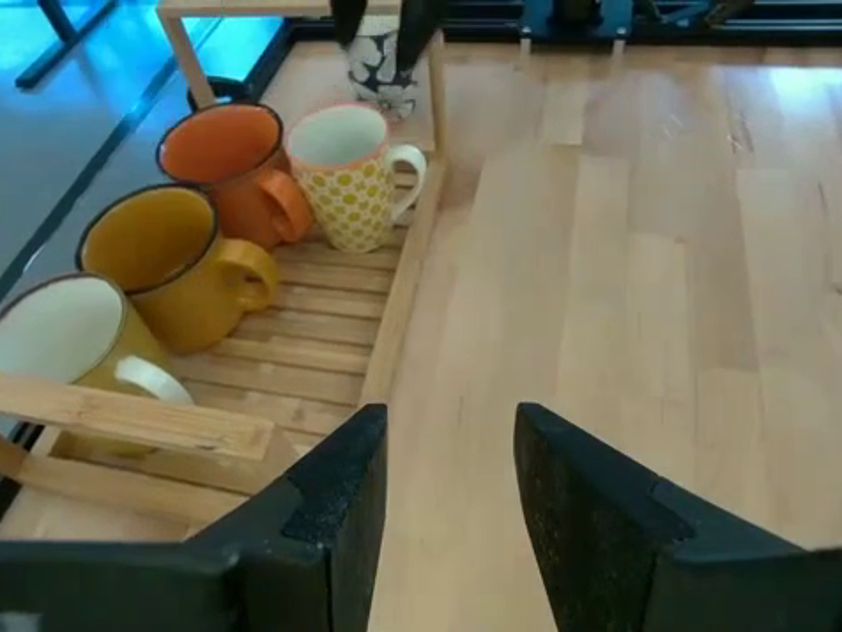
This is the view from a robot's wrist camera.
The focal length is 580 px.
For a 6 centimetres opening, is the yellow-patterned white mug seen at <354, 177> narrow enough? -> Nope.
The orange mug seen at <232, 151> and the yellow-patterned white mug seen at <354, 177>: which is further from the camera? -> The orange mug.
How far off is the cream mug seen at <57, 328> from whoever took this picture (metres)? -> 0.370 metres.
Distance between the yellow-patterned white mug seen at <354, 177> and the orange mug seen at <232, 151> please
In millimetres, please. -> 150 millimetres.
